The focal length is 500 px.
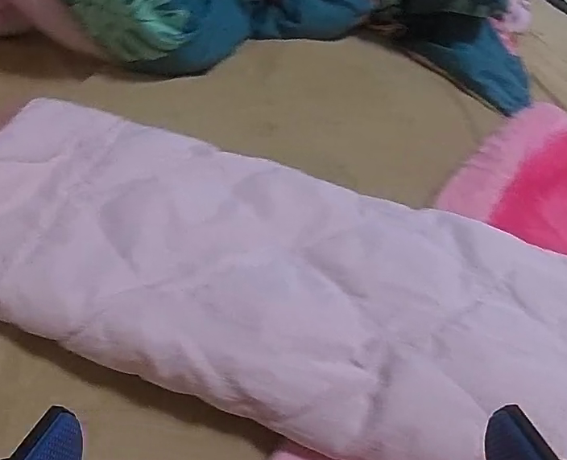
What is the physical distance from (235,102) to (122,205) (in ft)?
0.56

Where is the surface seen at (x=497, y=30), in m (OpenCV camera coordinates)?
(0.278, -0.268, 0.572)

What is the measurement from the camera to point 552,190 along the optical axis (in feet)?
1.29

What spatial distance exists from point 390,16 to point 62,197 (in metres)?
0.46

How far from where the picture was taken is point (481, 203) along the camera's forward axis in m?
0.35

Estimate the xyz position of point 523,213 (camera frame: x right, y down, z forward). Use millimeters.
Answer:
(189, -16, 358)

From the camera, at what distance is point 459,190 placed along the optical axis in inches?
14.20

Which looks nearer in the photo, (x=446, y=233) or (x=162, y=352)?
(x=162, y=352)

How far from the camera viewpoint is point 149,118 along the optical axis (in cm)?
33.5

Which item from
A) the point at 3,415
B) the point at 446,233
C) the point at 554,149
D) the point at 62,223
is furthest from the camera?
the point at 554,149

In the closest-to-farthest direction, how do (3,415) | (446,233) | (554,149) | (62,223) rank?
(3,415), (62,223), (446,233), (554,149)

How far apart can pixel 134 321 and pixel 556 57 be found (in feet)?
3.02

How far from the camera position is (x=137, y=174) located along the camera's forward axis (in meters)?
0.25

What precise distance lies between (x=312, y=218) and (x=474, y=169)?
188mm

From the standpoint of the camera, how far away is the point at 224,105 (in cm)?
37.1

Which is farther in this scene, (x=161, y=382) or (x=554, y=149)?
(x=554, y=149)

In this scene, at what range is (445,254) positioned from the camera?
268 millimetres

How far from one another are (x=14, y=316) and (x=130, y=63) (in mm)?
236

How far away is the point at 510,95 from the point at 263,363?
1.529 ft

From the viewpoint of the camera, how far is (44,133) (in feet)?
0.85

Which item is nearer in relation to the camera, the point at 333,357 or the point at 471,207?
the point at 333,357

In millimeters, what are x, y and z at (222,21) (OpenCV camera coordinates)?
(-52, -182, 403)

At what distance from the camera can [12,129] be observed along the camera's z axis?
0.819 ft
